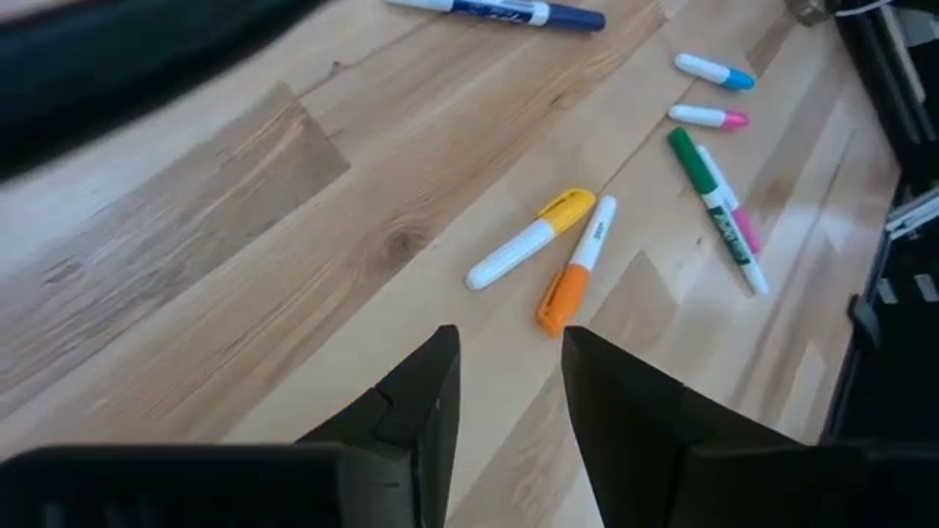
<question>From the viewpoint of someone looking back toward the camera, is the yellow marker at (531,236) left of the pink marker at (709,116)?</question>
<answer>No</answer>
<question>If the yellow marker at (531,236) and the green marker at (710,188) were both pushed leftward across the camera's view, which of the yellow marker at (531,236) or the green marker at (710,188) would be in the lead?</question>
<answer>The yellow marker</answer>
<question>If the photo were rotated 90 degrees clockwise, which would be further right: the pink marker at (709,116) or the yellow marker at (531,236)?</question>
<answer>The pink marker</answer>
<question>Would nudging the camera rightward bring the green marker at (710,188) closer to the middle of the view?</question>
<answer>Yes</answer>
